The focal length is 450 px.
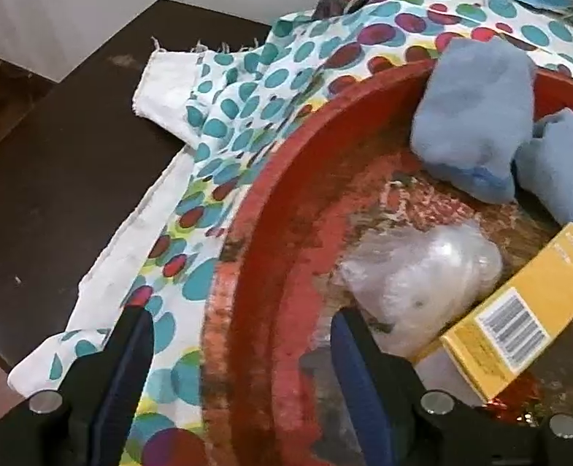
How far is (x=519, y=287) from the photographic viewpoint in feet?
0.501

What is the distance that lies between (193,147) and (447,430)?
367mm

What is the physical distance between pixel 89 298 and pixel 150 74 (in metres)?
0.275

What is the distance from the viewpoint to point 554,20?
0.935ft

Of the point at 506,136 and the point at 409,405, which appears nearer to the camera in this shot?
the point at 409,405

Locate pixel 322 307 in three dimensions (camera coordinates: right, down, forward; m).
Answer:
(0.016, 0.034, 0.202)

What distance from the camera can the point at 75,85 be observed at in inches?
19.00

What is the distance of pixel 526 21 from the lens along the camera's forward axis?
281mm

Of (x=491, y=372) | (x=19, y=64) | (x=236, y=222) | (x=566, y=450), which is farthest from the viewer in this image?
(x=19, y=64)

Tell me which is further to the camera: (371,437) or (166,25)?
(166,25)

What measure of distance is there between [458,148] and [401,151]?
44mm

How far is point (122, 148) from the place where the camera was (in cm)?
43.3

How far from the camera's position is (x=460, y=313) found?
170 millimetres

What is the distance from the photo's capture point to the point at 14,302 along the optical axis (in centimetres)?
34.7

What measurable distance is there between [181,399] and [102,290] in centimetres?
20.8

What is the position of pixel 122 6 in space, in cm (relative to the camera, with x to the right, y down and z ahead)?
(-26.9, -37.5, 64.2)

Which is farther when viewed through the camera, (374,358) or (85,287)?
(85,287)

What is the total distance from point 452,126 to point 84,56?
0.863m

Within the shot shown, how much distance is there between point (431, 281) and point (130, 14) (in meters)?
0.691

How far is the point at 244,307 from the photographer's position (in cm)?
17.8

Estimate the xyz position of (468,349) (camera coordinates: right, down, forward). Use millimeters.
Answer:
(63, 41, 142)

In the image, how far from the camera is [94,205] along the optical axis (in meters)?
0.398

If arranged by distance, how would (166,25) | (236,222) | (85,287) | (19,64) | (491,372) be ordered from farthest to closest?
(19,64)
(166,25)
(85,287)
(236,222)
(491,372)
